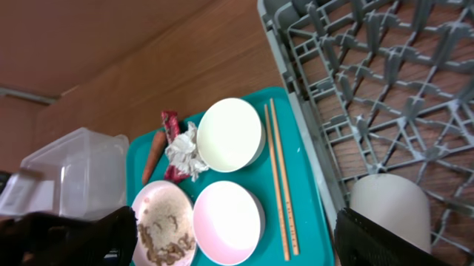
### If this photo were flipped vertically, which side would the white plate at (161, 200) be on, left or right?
left

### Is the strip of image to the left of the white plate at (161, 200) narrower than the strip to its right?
yes

